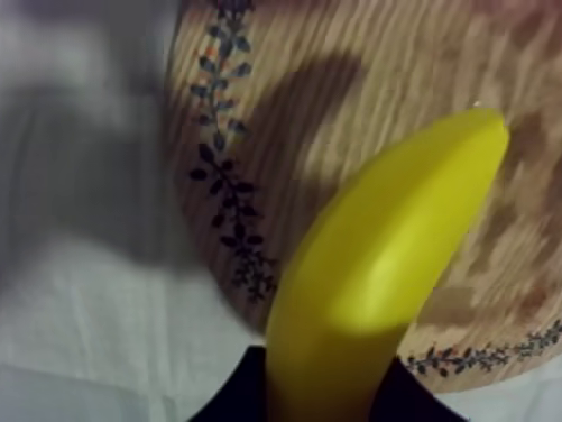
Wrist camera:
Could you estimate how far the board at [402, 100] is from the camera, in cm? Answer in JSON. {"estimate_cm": 19.3}
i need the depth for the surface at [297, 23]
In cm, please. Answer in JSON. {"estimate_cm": 17.9}
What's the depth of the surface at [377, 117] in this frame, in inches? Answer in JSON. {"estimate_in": 7.7}
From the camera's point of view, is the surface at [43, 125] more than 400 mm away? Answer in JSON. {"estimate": false}
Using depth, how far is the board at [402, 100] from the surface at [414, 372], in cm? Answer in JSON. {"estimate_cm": 15.7}
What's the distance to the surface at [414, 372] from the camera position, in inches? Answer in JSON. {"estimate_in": 9.4}
